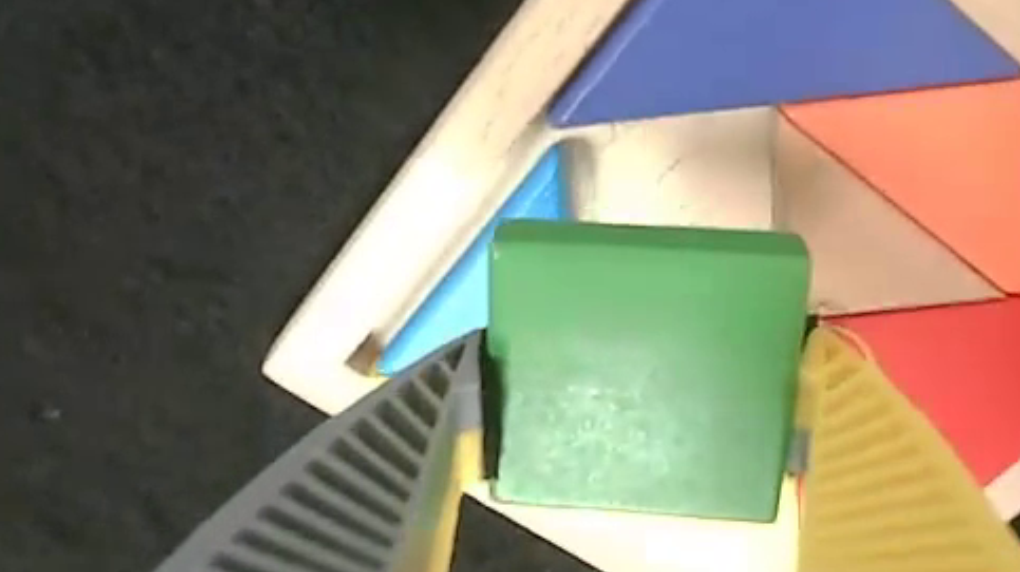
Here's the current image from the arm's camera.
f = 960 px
**Is the green square too wide for the robot's fingers, which open to 3in? Answer yes or no.**
No.

**Relative to the green square @ (643, 340), where is the blue triangle @ (782, 3) along the camera's left/right, up/down and forward/back axes? (Unit: inches) Positive means left and down and forward.**
(-0.8, -1.7, 0.5)

